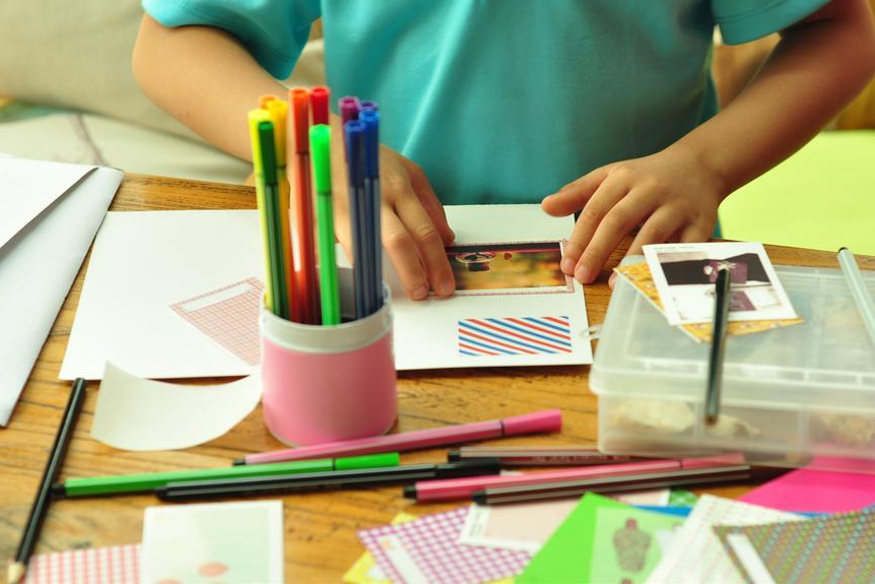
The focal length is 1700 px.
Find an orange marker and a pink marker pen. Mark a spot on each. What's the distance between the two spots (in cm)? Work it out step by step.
Orange marker: pixel (303, 208), depth ~ 81.6 cm
Pink marker pen: pixel (558, 474), depth ~ 81.0 cm
Gap in the image plane ~ 17.6 cm
Depth gap = 81.6 - 81.0 = 0.6 cm
Total distance = sqrt(gap in the image plane**2 + depth gap**2) = sqrt(17.6**2 + 0.6**2) = 17.6 cm
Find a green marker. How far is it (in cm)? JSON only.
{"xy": [214, 473], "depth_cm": 80.5}
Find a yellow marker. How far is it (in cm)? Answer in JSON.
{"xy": [284, 201], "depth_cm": 80.4}
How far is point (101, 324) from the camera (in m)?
0.94
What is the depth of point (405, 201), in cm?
99.9
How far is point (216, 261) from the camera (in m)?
1.01
